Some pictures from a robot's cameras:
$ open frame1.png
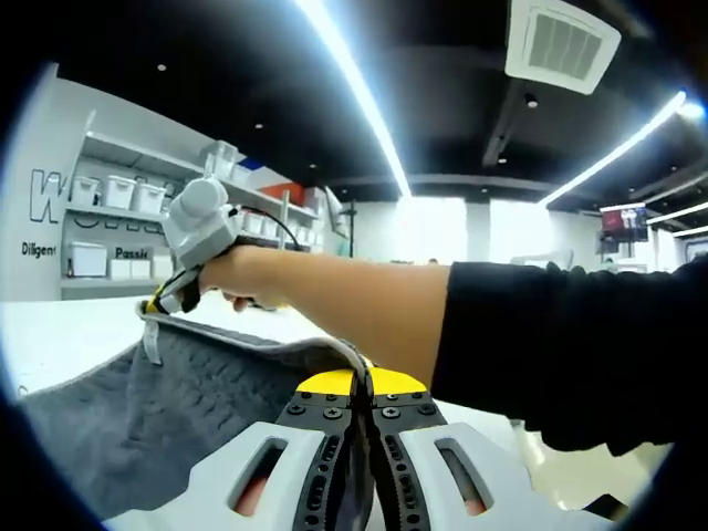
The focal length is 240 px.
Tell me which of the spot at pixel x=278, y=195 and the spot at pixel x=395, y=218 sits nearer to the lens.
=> The spot at pixel x=278, y=195.
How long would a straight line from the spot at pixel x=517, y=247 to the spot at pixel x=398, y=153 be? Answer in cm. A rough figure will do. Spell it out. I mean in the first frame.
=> Three hundred fifty centimetres.
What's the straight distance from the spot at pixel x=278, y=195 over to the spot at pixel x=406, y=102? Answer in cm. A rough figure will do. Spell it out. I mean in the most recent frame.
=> Two hundred ninety centimetres.
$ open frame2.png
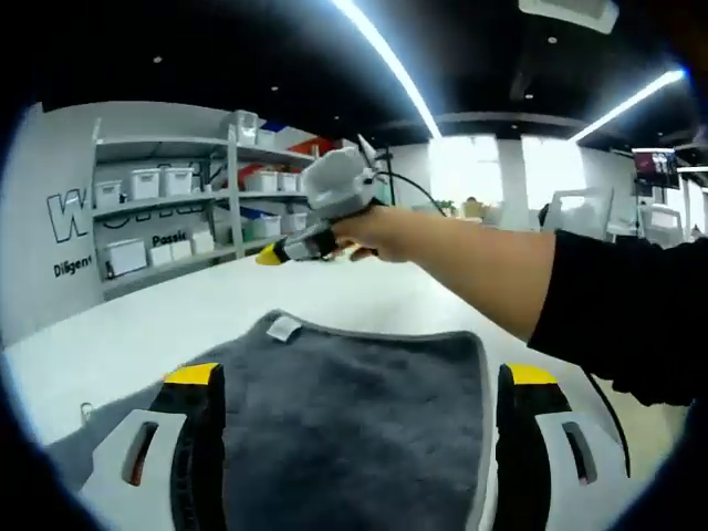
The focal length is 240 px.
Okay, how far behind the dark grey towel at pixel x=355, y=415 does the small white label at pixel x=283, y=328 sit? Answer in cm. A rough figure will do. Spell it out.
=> Fourteen centimetres.
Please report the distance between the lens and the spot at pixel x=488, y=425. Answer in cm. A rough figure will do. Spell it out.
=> Fourteen centimetres.
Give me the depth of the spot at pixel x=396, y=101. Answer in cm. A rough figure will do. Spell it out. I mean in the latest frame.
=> Three hundred twenty-one centimetres.
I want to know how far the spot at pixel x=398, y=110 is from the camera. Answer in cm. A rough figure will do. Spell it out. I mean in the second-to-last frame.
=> Two hundred fifty-two centimetres.
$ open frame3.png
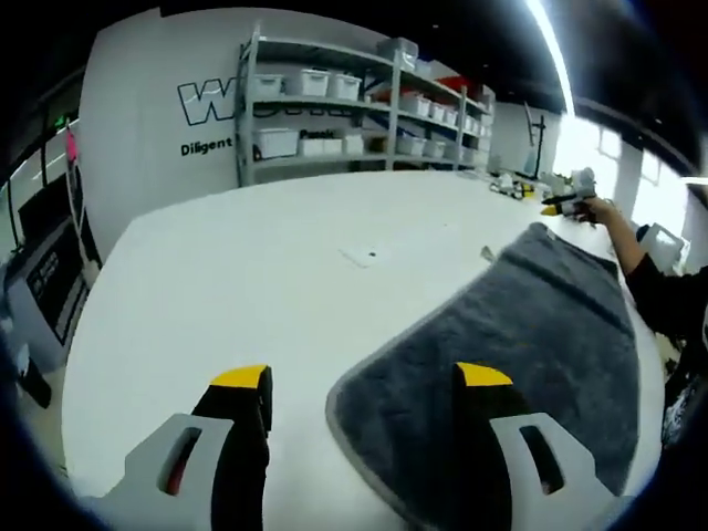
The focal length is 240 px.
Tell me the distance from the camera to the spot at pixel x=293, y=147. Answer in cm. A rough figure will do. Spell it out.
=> One hundred ninety-eight centimetres.
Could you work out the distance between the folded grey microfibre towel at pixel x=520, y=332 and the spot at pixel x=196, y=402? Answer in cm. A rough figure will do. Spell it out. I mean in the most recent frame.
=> Thirty-two centimetres.
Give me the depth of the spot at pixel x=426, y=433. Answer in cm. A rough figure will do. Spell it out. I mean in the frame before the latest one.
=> Fourteen centimetres.
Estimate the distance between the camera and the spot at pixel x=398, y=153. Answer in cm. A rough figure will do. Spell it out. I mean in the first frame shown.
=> Three hundred seventy-two centimetres.
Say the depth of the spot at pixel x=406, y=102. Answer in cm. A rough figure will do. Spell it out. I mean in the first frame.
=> Two hundred thirty-five centimetres.
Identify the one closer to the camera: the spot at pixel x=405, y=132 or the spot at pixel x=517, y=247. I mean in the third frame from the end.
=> The spot at pixel x=405, y=132.
